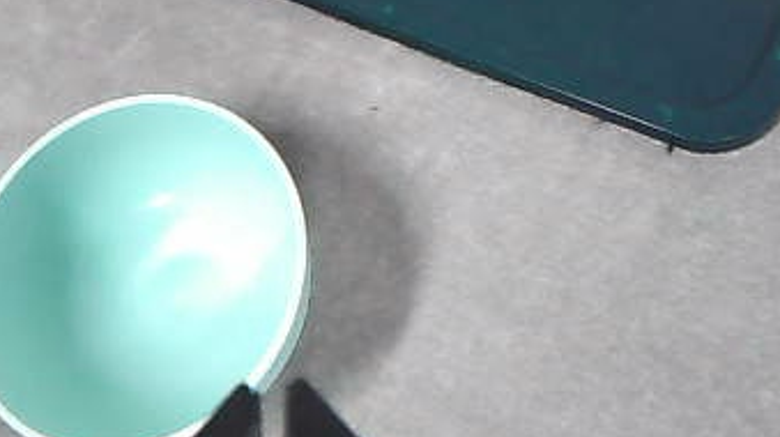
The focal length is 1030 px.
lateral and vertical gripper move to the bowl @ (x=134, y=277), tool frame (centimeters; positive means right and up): [-5, -11]
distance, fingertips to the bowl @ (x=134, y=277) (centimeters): 27
